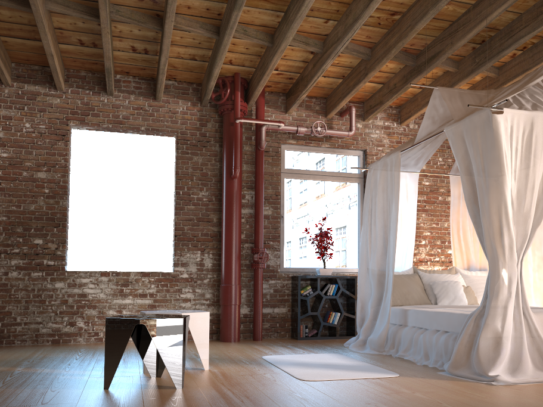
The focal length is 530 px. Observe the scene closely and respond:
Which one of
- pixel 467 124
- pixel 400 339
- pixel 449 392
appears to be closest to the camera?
pixel 449 392

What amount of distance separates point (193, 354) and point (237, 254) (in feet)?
5.58

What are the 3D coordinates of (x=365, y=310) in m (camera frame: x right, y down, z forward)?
(1.09, 1.23, 5.92)

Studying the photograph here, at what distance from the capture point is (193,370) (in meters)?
4.31

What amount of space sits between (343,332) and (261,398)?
13.7ft

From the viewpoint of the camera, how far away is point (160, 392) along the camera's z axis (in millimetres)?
3408

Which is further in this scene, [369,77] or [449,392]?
[369,77]

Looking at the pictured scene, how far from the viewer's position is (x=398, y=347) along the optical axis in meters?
5.13

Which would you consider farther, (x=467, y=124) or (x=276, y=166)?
(x=276, y=166)

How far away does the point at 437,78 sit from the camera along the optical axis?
275 inches

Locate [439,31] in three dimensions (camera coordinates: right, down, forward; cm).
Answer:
(182, -186, 588)

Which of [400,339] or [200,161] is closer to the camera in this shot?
[400,339]

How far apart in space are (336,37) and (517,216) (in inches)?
108

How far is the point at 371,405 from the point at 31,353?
3.90 meters

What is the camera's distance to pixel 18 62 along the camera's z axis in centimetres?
662

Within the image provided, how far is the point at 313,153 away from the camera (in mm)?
7569

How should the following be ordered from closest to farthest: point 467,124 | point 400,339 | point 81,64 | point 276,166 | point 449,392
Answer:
point 449,392 → point 467,124 → point 400,339 → point 81,64 → point 276,166

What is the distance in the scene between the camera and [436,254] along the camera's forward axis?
25.4 ft

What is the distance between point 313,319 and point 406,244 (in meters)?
1.71

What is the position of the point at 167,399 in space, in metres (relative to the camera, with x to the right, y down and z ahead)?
(-0.65, 1.22, 3.19)

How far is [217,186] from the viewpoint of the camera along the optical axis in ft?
23.1

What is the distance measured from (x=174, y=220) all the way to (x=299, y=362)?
2.96 metres

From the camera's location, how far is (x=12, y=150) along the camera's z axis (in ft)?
21.2
